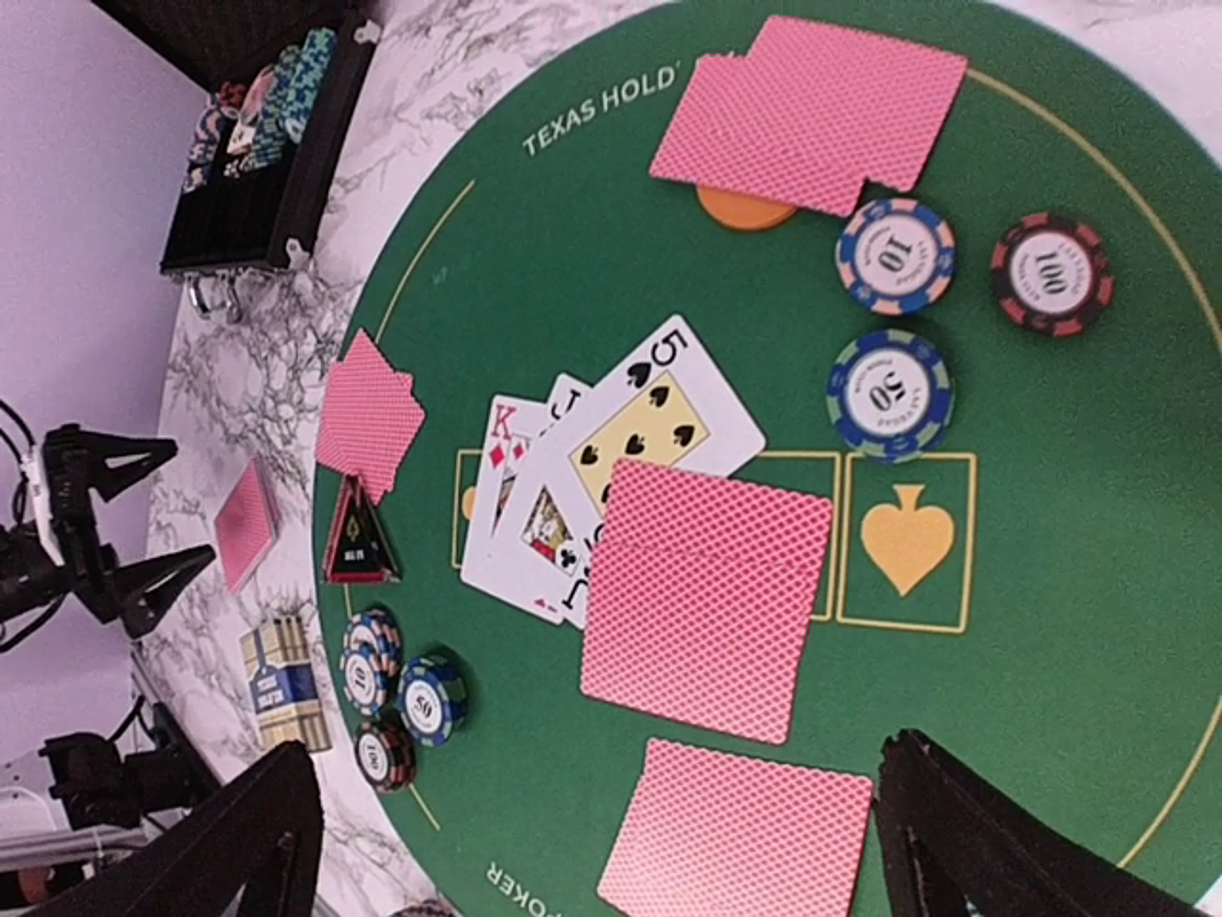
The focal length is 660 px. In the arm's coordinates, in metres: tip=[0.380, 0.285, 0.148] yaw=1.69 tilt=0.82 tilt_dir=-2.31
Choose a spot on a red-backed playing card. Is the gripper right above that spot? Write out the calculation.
Red-backed playing card: pixel (728, 835)
Spot straight below the gripper: (832, 653)
Gap right in the picture: about -0.037 m
Gap up in the picture: about -0.072 m
Picture right, in the arm's axes = (cos(yaw), sin(yaw)) = (cos(1.69), sin(1.69)) = (-0.119, 0.993)
Picture up, in the arm's axes = (-sin(yaw), cos(yaw)) = (-0.993, -0.119)
Move = gap right * picture right + gap up * picture up = -0.037 * (-0.119, 0.993) + (-0.072) * (-0.993, -0.119) = (0.076, -0.028) m
New position = tip + move = (0.380, 0.285) + (0.076, -0.028) = (0.456, 0.257) m
Distance to move = sqrt(0.076^2 + (-0.028)^2) = 0.081 m
Lined up (within 0.02 m)? 0.081 >= 0.02, so no
